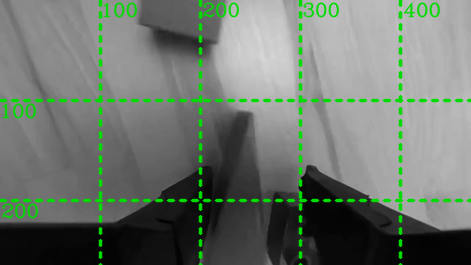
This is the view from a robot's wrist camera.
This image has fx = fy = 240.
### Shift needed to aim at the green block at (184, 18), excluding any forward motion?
3.0cm left, 6.5cm up

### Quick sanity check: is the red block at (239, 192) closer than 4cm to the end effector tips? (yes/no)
yes

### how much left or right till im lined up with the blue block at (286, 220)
1.1cm right

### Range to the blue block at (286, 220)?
10.0cm

